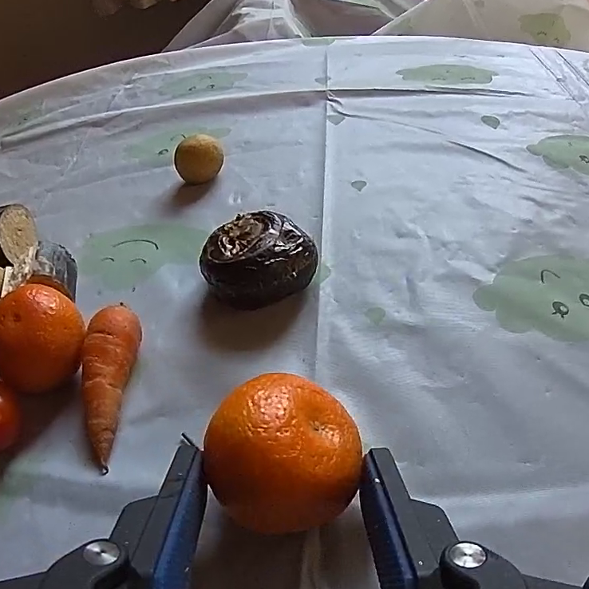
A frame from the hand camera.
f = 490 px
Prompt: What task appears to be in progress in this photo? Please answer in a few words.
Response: Gripping an orange fruit.

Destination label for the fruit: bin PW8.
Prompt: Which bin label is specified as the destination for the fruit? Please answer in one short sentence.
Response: The specified destination is bin PW8.

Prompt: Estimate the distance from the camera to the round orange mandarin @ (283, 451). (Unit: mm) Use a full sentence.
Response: From the lens, the round orange mandarin @ (283, 451) is about 106 mm away.

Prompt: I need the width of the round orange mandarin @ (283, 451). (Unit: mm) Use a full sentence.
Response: The round orange mandarin @ (283, 451) is approximately 38 mm in width.

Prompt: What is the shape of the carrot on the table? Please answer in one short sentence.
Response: The carrot is long and tapers to a point.

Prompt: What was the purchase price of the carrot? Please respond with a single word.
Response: Unknown.

